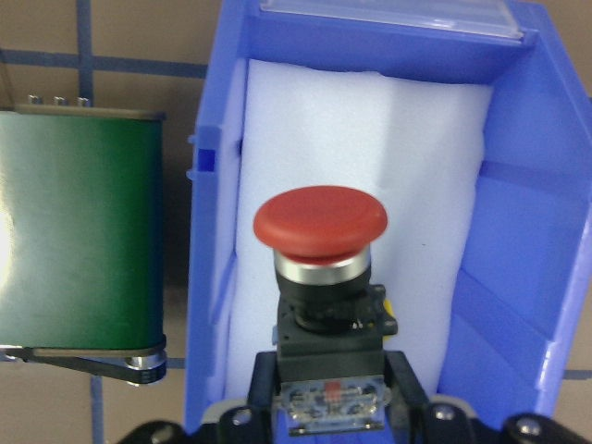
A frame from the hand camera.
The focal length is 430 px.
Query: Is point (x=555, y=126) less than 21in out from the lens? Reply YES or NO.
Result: YES
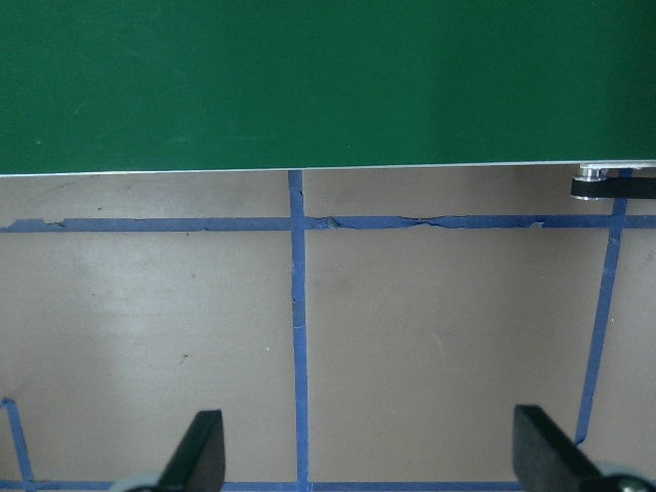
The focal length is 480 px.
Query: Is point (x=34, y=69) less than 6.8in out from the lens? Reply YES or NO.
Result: NO
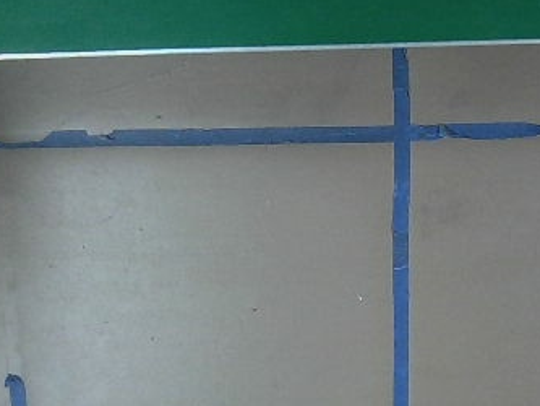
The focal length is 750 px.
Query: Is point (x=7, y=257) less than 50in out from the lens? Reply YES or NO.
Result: YES
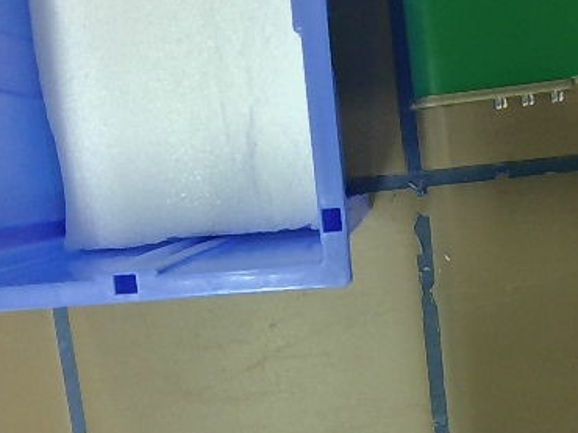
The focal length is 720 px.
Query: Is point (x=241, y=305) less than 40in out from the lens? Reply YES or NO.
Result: YES
